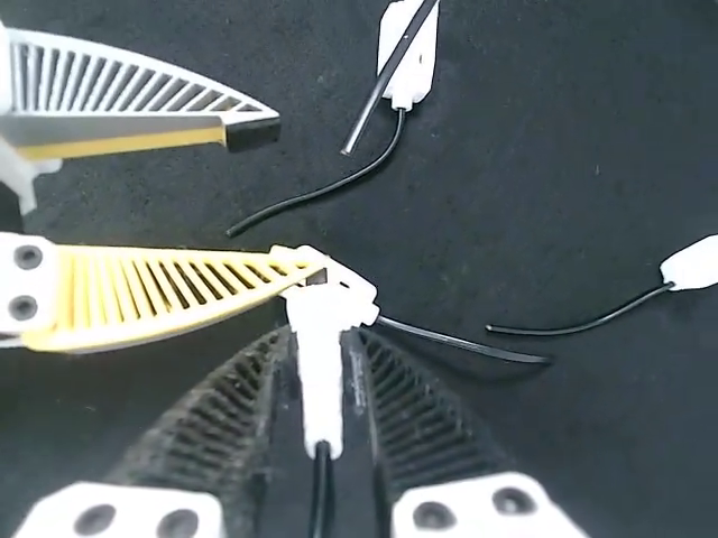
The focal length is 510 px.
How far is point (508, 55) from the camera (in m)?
0.319
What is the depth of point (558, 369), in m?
0.309
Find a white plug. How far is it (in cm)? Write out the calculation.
Location: (691, 268)
Edge pixels: (687, 248), (700, 287)
Size in the image = sqrt((700 - 687)**2 + (287 - 248)**2) = 41 px
Actual size ~ 2.6 cm
Distance from the camera = focal length * actual size / size in the image = 510 * 2.6 / 41 = 32.3 cm
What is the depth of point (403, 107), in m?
0.299
